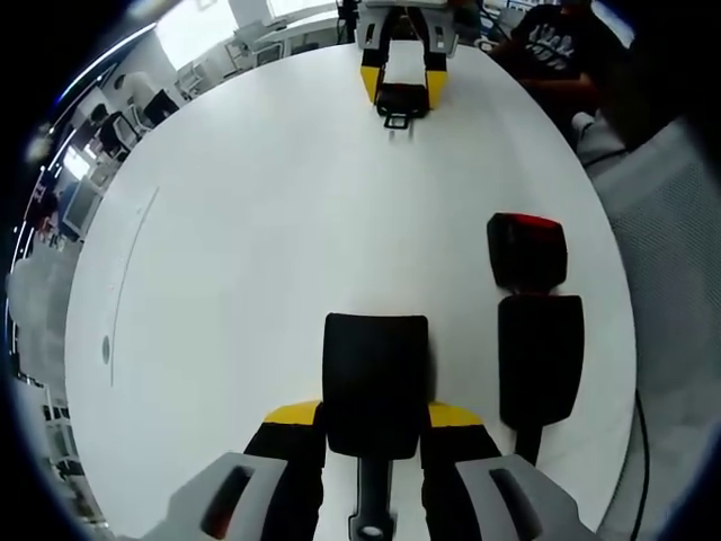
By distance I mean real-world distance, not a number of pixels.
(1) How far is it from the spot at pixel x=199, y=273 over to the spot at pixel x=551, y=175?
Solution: ~0.335 m
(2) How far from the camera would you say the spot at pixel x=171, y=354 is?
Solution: ~0.151 m
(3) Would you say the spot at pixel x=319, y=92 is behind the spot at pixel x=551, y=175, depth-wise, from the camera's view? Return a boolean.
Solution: True
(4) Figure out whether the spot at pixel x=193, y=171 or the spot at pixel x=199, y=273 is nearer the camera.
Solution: The spot at pixel x=199, y=273
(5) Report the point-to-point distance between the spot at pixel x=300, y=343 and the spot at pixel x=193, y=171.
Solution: ~0.272 m
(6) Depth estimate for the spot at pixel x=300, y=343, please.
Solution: ~0.143 m
